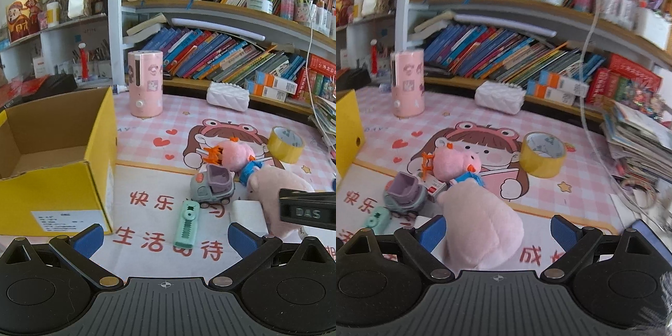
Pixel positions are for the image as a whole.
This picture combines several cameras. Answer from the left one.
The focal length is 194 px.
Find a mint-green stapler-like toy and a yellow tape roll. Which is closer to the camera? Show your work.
Mint-green stapler-like toy: at (187, 223), depth: about 22.4 cm
Yellow tape roll: at (286, 144), depth: about 32.6 cm
Comparison: 22.4 < 32.6
Closer: mint-green stapler-like toy
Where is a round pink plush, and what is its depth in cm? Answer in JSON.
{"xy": [236, 155], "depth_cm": 28.2}
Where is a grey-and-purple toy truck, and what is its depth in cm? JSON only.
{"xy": [213, 187], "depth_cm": 23.7}
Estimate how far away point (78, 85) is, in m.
0.67
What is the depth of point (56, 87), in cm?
57.7
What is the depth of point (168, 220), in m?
0.24
